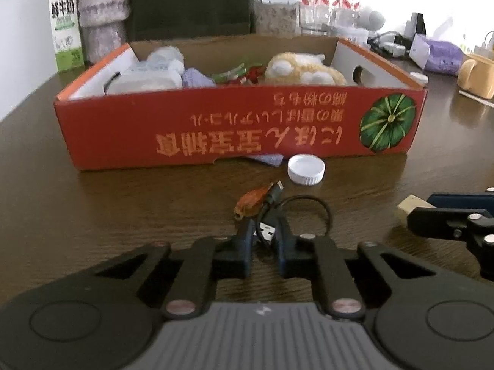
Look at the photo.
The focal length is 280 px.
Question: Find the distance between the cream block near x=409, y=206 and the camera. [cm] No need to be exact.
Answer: About 18 cm.

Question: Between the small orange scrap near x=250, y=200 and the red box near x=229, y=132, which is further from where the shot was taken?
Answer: The red box.

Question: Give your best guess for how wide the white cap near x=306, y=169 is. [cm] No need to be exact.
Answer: About 3 cm.

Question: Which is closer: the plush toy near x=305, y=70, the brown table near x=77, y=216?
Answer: The brown table.

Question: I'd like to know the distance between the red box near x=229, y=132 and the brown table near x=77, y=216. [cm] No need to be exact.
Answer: About 14 cm.

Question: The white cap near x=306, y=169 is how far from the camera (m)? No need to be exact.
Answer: About 0.23 m.

